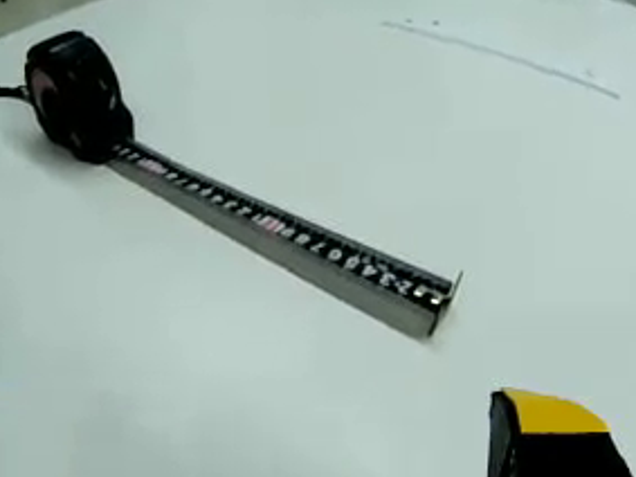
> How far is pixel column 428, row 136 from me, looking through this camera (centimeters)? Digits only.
32.2
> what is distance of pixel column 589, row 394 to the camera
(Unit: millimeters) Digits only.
187
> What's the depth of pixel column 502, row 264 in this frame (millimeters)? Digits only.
242
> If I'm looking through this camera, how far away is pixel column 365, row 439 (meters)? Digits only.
0.177
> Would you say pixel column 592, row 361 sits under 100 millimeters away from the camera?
no
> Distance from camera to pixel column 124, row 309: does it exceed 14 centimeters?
yes
